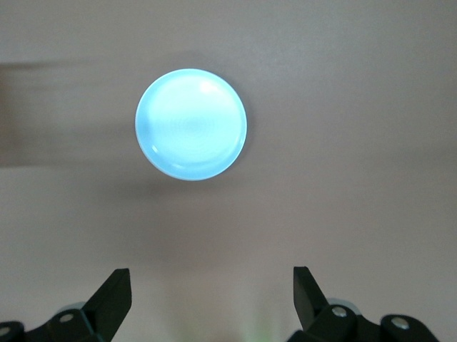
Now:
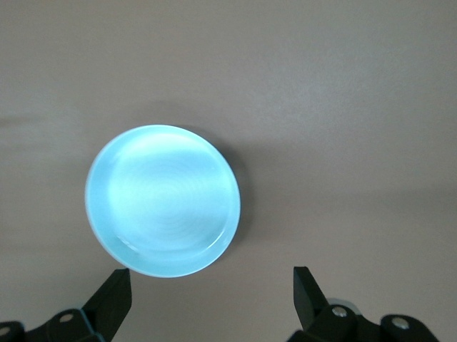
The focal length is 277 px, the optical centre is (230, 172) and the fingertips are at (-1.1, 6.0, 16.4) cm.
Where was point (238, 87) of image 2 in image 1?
[248, 43]
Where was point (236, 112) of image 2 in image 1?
[247, 63]
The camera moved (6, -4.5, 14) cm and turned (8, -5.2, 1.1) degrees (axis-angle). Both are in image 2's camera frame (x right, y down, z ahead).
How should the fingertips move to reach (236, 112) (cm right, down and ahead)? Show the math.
Same point in image 1: (247, 63)
Lens distortion: small
With the camera's turn undone = (247, 63) rotated by (-8, 5.2, -1.1) degrees = (270, 104)
Shift in x = 270 - 236 = 34 px
Pixels from centre = 270 - 230 = 40 px
Depth = (focal length · move right - pixels from centre · move ahead) / shift = (277 · 6 - 40 · 14) / 34 = (1662 - 560) / 34 = 1102 / 34 = 32.4 cm
Right of the camera = (x - centre x) · depth / focal length = (236 - 230) · 32.4 / 277 = 0.7 cm
Down from the camera = (y - centre y) · depth / focal length = (112 - 172) · 32.4 / 277 = -7.0 cm
From the fingertips = (right, down, depth) - fingertips = (0.7, -7.0, 32.4) - (-1.1, 6.0, 16.4) = (1.8, -13.0, 16.0) cm
Between the fingers? no
